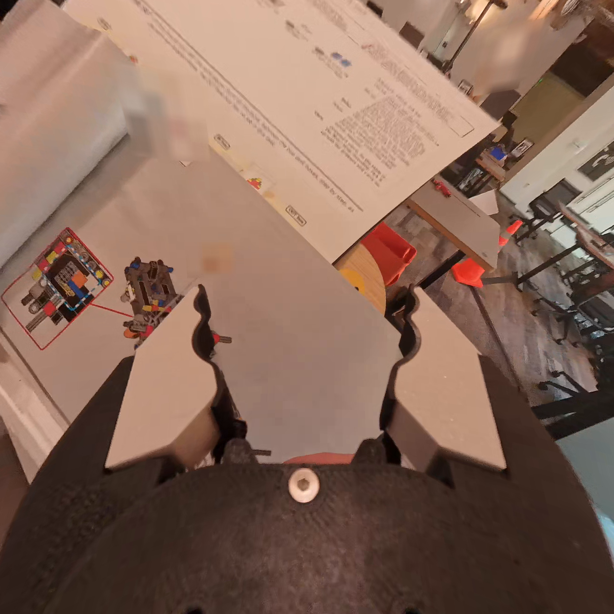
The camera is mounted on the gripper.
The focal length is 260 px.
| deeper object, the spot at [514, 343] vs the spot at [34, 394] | The spot at [514, 343] |
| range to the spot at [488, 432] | 6cm |
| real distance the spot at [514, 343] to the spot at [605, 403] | 272cm |
